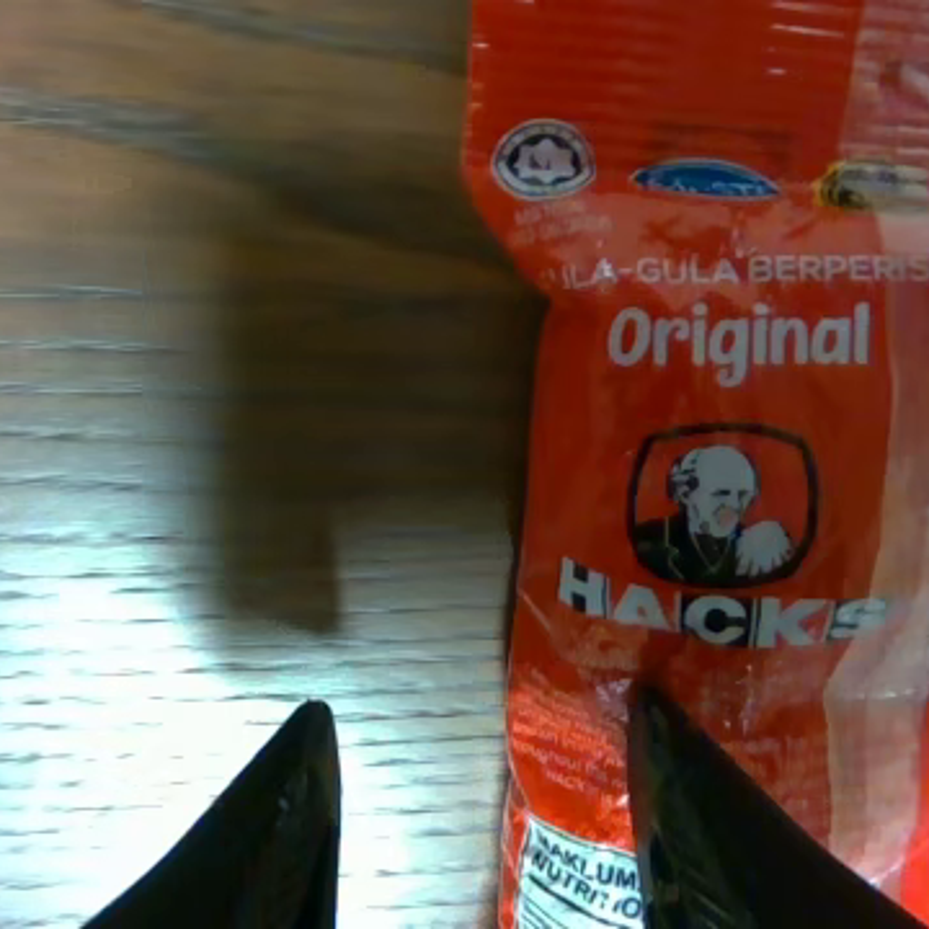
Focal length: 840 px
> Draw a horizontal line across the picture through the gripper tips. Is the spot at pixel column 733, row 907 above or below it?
Below.
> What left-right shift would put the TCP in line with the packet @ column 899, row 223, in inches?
2.0 inches to the right.
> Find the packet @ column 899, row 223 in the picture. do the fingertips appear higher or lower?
Lower.
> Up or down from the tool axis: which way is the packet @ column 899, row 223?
Up.
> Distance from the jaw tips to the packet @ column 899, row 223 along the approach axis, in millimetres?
31 millimetres.
